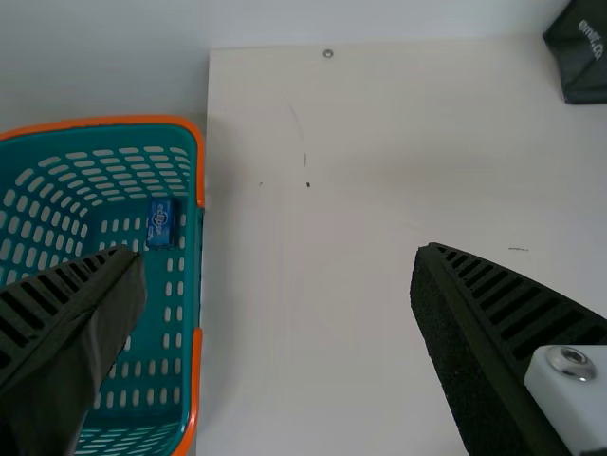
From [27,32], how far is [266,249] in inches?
16.84

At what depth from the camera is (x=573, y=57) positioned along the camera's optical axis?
482mm

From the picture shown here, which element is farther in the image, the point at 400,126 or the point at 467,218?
the point at 400,126

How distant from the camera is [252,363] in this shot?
1.267 feet

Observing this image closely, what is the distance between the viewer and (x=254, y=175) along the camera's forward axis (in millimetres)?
461

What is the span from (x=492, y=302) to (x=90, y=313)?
0.092 meters

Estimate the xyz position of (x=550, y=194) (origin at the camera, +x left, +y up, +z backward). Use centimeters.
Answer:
(-30.2, 3.4, -44.8)

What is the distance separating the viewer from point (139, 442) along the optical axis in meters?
0.407

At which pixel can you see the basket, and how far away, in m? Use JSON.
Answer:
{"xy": [199, 166], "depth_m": 0.393}

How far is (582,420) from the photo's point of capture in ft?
0.181

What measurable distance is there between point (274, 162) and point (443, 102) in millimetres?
243

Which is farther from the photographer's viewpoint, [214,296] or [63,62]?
[63,62]

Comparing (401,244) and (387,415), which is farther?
(401,244)

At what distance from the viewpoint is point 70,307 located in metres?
0.083

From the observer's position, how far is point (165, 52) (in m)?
0.527

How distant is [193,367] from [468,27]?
55.6 centimetres

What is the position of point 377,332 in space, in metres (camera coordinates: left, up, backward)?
(-0.080, -0.117, -0.396)

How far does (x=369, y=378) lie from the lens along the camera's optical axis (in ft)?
1.247
